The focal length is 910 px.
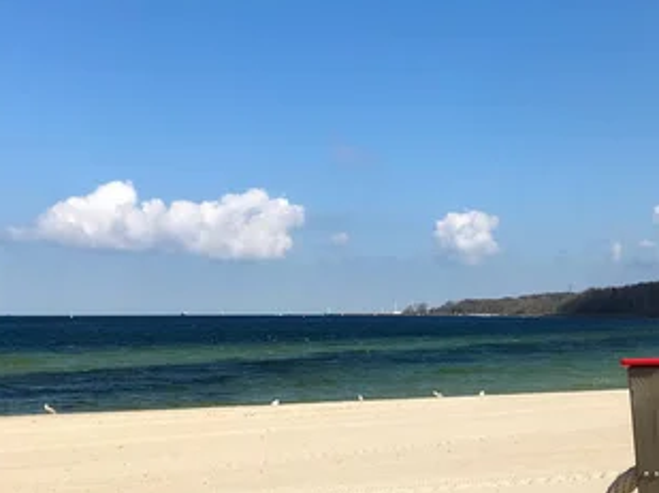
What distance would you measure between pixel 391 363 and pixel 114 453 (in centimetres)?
3954

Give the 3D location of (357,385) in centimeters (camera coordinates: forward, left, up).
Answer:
(3931, -122, -597)

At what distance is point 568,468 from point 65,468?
24.2ft

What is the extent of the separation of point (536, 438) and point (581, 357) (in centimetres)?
4360

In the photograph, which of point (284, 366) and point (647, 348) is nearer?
point (284, 366)

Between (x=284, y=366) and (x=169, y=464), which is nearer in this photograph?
(x=169, y=464)

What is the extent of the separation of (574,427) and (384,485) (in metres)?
7.18

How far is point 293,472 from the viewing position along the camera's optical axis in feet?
41.6

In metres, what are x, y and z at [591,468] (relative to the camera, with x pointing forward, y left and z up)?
(11.93, -3.47, -2.93)

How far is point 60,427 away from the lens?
20.0 meters

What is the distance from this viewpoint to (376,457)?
1389 cm

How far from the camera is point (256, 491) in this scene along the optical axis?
11235mm

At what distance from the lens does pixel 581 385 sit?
3549 cm

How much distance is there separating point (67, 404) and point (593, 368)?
88.3 ft

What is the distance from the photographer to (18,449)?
645 inches

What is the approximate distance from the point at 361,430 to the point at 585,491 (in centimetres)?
792

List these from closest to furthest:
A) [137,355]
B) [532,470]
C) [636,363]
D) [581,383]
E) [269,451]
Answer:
[636,363], [532,470], [269,451], [581,383], [137,355]

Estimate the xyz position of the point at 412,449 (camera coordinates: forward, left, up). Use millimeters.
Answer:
(14698, -1350, -3263)

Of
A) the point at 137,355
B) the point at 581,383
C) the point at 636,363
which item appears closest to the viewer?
the point at 636,363

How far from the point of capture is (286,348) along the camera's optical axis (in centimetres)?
7425

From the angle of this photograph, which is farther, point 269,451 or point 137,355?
point 137,355

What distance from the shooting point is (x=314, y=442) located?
1586 centimetres

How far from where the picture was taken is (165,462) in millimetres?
14146
